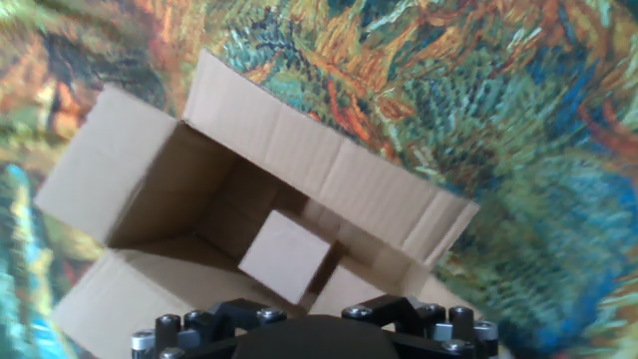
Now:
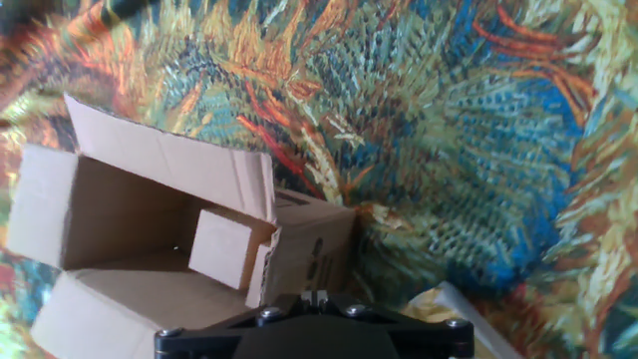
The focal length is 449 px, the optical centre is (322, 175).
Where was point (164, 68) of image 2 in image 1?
[229, 31]
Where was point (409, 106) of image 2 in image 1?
[500, 161]
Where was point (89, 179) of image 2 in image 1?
[175, 149]
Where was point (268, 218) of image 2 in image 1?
[427, 262]
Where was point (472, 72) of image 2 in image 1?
[567, 150]
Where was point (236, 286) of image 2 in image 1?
[294, 301]
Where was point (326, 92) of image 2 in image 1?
[419, 120]
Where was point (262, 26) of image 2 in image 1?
[364, 30]
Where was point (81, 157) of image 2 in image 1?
[180, 123]
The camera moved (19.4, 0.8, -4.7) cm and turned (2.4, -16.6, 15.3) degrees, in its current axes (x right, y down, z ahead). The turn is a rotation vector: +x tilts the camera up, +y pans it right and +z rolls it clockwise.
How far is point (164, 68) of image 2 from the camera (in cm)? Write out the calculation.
In image 1: (229, 31)
Lens distortion: small
With the camera's turn undone = (229, 31) rotated by (-2.4, 16.6, -15.3) degrees = (328, 66)
Parallax in x = 328 - 164 = 164 px
Pixels from centre = 328 - 322 = 6 px
Depth = (focal length · move right - pixels from centre · move ahead) / parallax = (449 · 19.4 - 6 · (-4.7)) / 164 = (8710.6 - (-28.2)) / 164 = 8738.8 / 164 = 53.3 cm
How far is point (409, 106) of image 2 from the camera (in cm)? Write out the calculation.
In image 1: (500, 161)
Lens distortion: small
With the camera's turn undone = (500, 161) rotated by (-2.4, 16.6, -15.3) degrees = (663, 105)
Parallax in x = 663 - 409 = 254 px
Pixels from centre = 663 - 322 = 341 px
Depth = (focal length · move right - pixels from centre · move ahead) / parallax = (449 · 19.4 - 341 · (-4.7)) / 254 = (8710.6 - (-1602.7)) / 254 = 10313.3 / 254 = 40.6 cm
